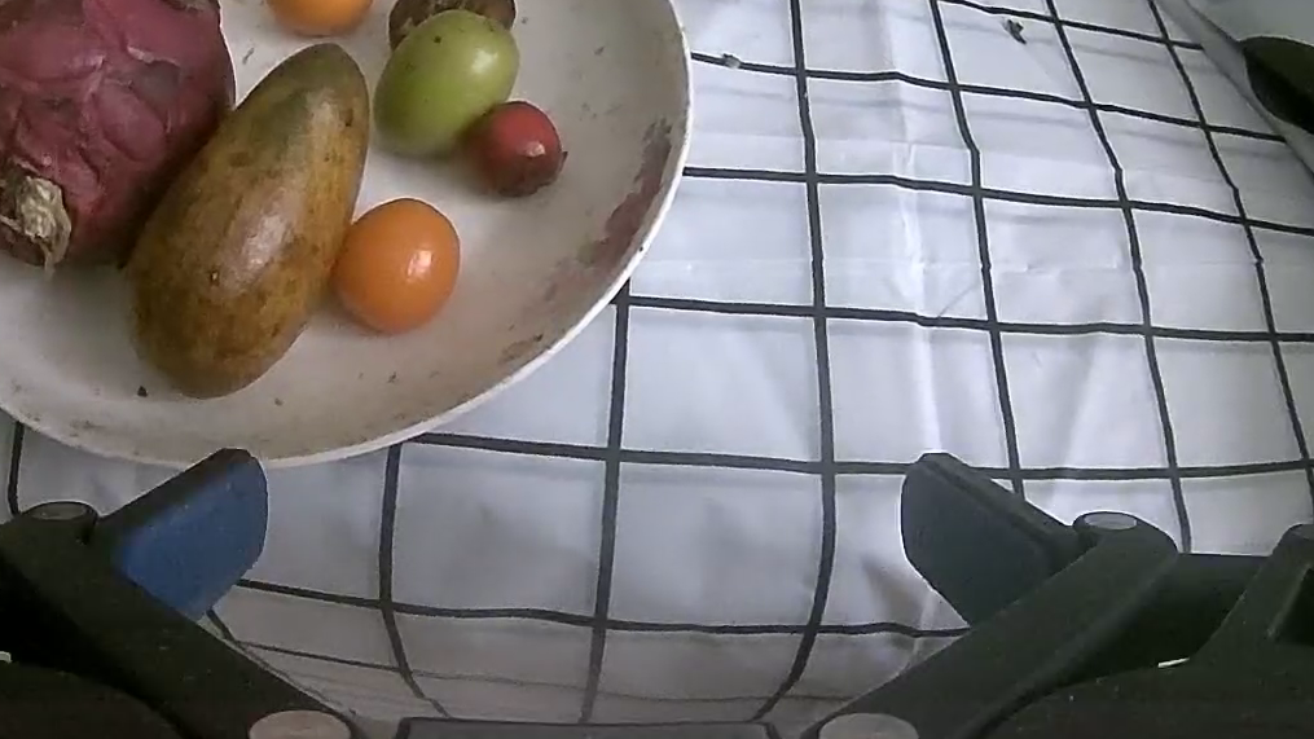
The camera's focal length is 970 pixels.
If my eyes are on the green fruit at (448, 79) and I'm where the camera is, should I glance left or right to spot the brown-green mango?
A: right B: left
B

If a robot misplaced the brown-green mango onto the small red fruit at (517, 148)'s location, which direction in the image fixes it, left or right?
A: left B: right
A

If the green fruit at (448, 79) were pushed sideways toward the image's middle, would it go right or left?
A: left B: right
B

